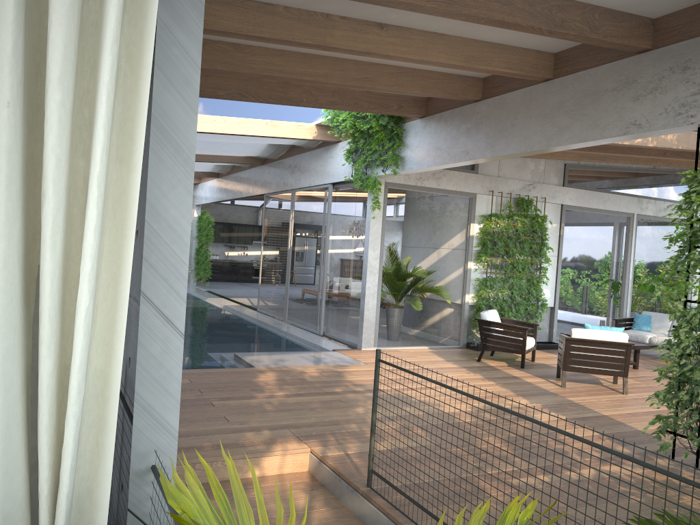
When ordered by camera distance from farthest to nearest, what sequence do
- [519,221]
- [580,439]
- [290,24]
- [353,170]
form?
[519,221]
[353,170]
[290,24]
[580,439]

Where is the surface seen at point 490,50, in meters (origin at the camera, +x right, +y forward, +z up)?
(1.34, 5.77, 2.01)

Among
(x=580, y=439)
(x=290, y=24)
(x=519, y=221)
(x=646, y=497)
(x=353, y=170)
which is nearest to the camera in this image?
(x=580, y=439)

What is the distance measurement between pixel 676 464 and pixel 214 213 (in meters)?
20.6

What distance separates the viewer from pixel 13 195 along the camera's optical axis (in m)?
1.51

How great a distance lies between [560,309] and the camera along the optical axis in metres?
11.4

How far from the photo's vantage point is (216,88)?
692cm

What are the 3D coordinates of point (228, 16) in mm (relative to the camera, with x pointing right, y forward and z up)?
(-929, 4644, 1888)

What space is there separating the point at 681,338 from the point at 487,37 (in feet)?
10.2

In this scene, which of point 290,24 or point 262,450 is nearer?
point 262,450

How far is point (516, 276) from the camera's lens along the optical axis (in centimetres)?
1065

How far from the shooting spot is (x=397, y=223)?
31.8 ft

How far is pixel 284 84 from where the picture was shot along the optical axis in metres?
7.28

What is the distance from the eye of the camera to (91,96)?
5.44ft

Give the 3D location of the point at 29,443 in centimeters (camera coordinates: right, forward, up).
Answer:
(-89, 169, -50)

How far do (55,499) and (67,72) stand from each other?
115 cm

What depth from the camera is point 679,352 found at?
4777 mm

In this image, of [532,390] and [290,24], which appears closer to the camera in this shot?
[290,24]

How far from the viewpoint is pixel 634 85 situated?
207 inches

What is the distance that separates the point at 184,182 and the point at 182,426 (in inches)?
144

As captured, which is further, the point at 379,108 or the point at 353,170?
the point at 353,170

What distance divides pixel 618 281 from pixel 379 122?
6552mm

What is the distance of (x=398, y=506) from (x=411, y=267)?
633 cm
